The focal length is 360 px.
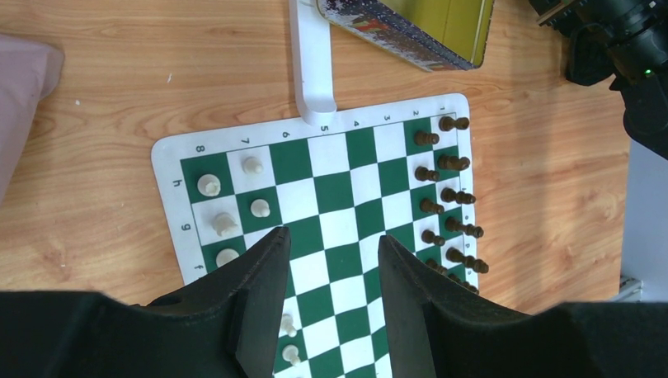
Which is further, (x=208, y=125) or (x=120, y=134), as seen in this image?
(x=208, y=125)

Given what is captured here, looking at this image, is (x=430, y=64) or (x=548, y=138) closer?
(x=430, y=64)

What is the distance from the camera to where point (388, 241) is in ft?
0.420

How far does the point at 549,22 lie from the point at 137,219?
0.451m

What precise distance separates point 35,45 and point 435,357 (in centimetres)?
28.1

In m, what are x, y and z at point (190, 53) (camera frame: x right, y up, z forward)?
(-0.112, 0.106, 0.279)

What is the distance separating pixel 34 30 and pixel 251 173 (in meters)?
0.172

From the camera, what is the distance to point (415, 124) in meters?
0.381

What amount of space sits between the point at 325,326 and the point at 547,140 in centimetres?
38.6

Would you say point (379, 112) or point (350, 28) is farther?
point (379, 112)

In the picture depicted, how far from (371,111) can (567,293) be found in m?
0.466

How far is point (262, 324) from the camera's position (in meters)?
0.097

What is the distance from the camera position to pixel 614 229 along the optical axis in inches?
23.60

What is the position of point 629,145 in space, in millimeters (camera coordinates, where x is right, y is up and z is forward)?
(490, 72, 583)

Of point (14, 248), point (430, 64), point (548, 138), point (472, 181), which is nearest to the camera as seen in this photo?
point (14, 248)

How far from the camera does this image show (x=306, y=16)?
295 millimetres

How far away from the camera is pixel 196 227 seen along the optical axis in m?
0.298

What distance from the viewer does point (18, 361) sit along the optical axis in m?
0.030

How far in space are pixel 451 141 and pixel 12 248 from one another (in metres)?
0.406

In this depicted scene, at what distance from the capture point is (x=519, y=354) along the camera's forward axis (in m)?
0.041

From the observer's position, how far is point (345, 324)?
37.8 centimetres

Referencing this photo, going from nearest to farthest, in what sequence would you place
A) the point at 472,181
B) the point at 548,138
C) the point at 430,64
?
the point at 430,64 < the point at 472,181 < the point at 548,138

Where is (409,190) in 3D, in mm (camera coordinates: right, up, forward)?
(83, -1, 391)
